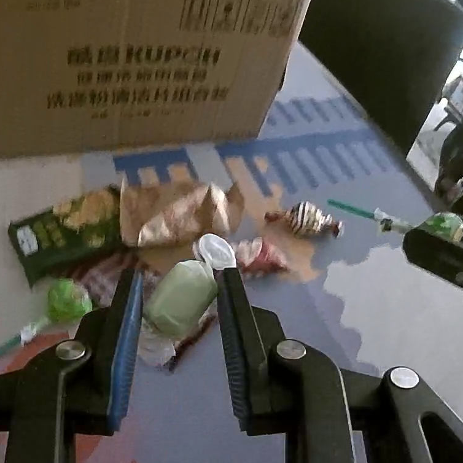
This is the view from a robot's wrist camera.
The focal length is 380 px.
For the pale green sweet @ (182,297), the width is 18 mm.
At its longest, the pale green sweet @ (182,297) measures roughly 27 mm.
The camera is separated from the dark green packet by 232 mm.
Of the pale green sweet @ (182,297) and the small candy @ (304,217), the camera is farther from the small candy.
